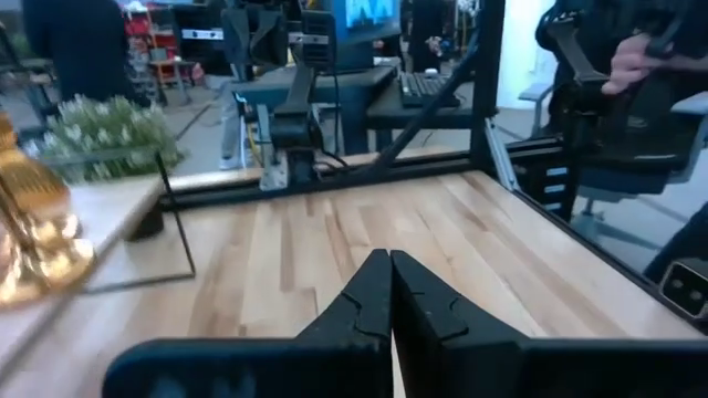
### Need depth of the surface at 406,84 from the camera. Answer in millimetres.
The surface at 406,84 sits about 1108 millimeters away.

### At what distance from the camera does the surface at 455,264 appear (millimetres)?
The surface at 455,264 sits about 466 millimeters away.

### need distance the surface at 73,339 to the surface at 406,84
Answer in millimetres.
Close to 1000 millimeters.

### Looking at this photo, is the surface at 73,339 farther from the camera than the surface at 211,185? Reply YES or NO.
NO

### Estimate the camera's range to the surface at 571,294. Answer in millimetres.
402 millimeters.

